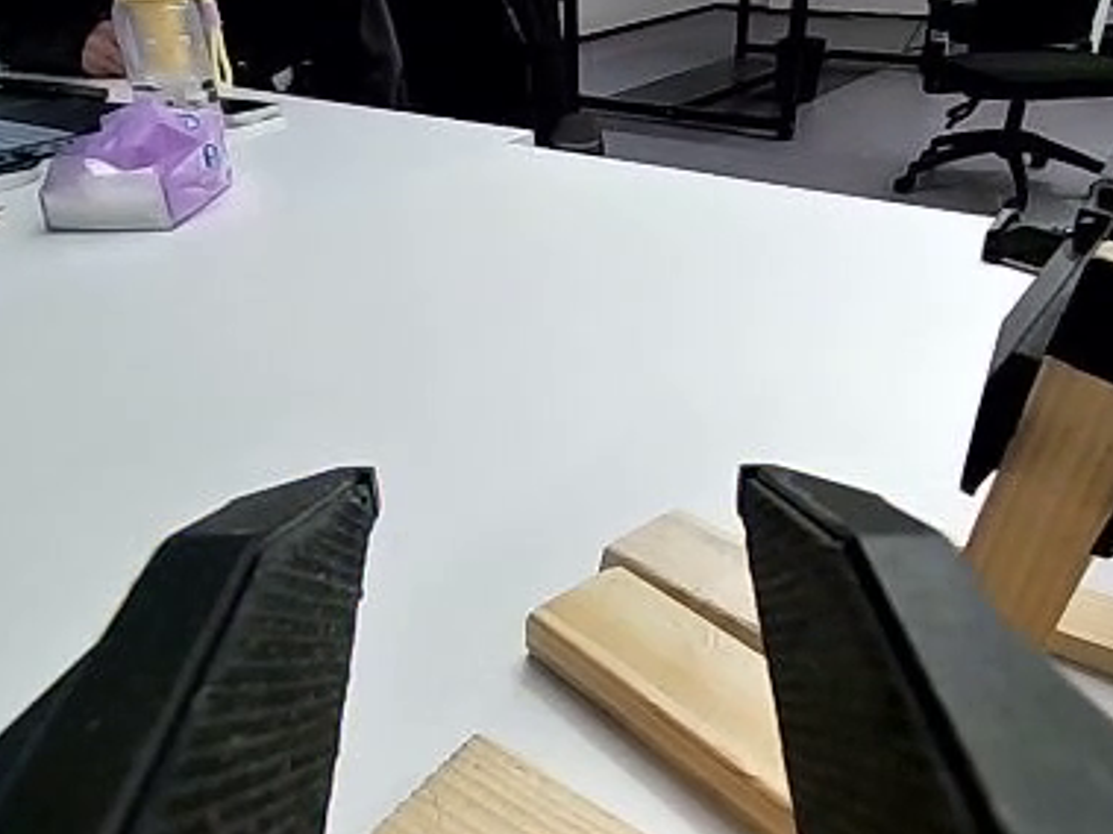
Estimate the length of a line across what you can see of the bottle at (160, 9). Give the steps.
Actual size: about 7.0 cm
Edge pixels: (116, 20), (196, 1)
Apparent size = sqrt((196 - 116)^2 + (20 - 1)^2) = 82 px
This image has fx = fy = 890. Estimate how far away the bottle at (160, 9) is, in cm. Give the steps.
Depth = focal length * actual size / apparent size = 890 * 7.0 / 82 = 76.0 cm
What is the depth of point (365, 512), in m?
0.10
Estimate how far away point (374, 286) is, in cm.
52.9
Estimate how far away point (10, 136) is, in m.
0.82
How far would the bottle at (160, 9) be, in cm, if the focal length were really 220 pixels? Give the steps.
Depth = focal length * actual size / apparent size = 220 * 7.0 / 82 = 18.8 cm
